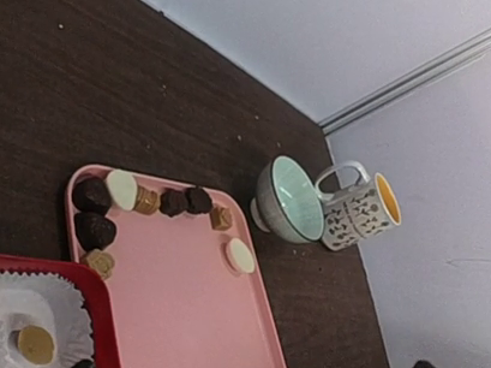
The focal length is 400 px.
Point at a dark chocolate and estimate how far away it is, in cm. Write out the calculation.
Position in the image: (94, 231)
Edges: (96, 213), (96, 248)
Apparent size = 248 - 213 = 35 px
True size ≈ 2.6 cm
Depth = focal length × true size / apparent size = 400 × 2.6 / 35 = 29.7 cm
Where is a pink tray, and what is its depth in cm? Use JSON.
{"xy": [201, 355], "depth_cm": 32.6}
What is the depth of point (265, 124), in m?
0.646
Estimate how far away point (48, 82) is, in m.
0.320
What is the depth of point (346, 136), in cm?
90.9
